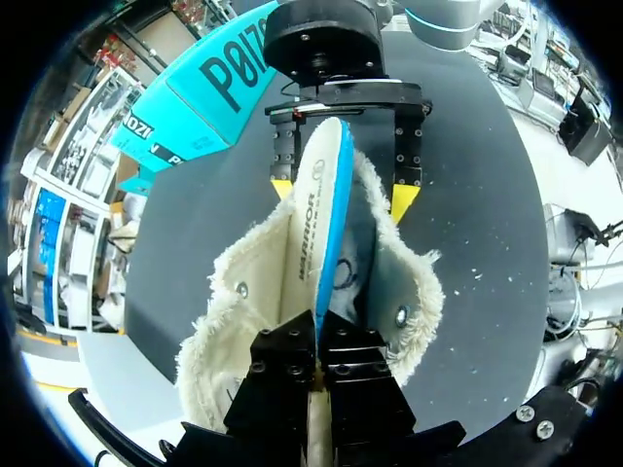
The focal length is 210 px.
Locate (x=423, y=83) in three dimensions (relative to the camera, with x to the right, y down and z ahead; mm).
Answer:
(153, -224, 202)

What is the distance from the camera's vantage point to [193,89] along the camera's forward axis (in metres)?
0.169

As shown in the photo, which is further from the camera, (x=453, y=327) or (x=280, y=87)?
(x=280, y=87)

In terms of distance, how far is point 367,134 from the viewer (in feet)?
0.663

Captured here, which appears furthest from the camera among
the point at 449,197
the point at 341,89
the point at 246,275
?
the point at 449,197

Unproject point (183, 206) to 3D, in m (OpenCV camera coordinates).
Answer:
(-0.211, -0.051, 0.272)

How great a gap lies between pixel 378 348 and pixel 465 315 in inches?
4.50

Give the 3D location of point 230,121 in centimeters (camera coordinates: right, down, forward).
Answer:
(-12.7, -17.3, 24.6)

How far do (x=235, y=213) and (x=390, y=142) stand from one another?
0.633ft

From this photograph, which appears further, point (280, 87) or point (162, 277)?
point (280, 87)

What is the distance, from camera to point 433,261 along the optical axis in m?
0.138

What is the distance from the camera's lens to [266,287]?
0.351 feet

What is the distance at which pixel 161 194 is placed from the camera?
1.038 feet

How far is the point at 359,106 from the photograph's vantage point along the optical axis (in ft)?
0.415

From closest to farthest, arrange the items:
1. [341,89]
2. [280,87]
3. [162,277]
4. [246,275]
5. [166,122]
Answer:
1. [246,275]
2. [341,89]
3. [166,122]
4. [162,277]
5. [280,87]

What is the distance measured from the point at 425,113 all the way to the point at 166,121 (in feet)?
1.019

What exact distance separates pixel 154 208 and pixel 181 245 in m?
0.160

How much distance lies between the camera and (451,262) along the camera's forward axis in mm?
145

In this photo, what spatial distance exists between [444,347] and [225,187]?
301 mm

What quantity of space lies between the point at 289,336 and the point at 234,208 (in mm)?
191

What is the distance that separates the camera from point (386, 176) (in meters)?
0.182

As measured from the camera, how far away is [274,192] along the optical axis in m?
0.219

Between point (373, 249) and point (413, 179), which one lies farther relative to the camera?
point (373, 249)
